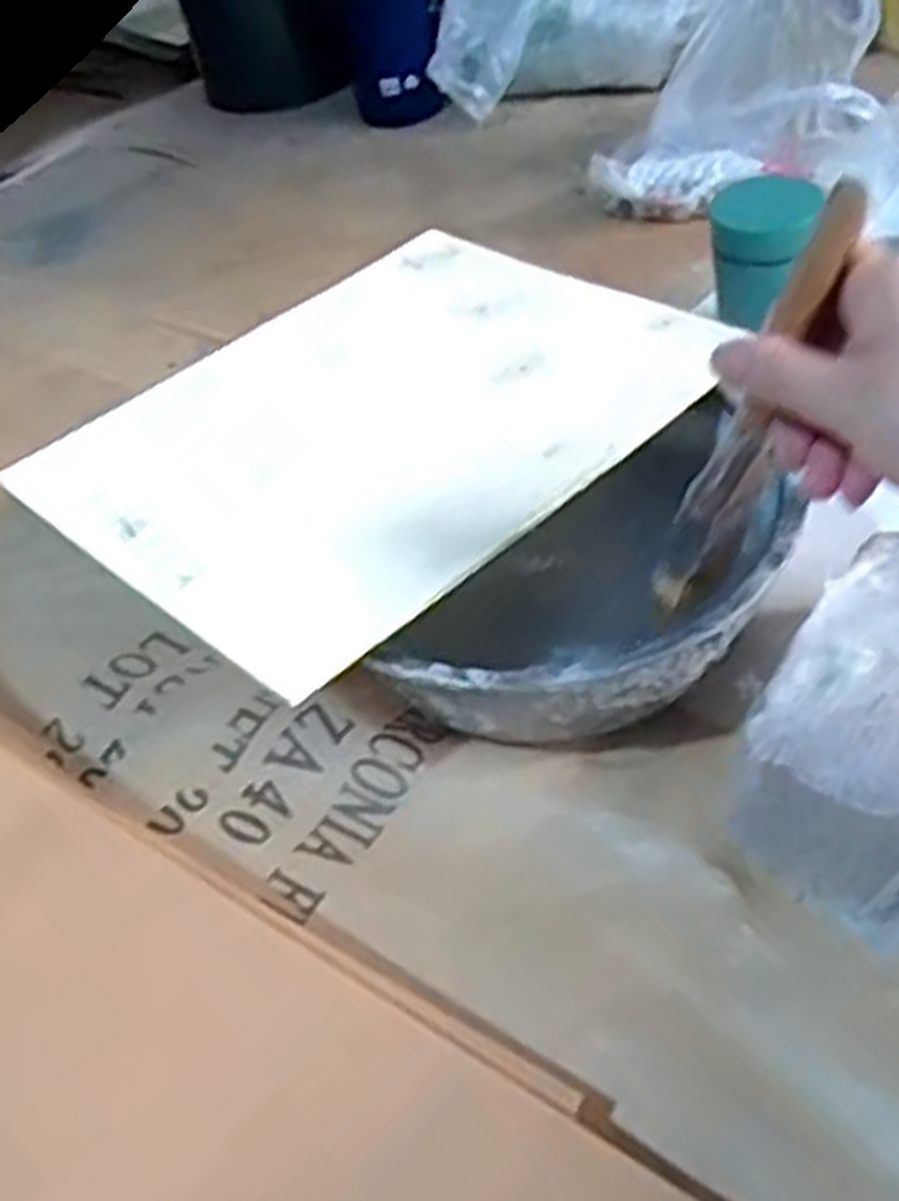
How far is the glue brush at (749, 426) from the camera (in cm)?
39.9
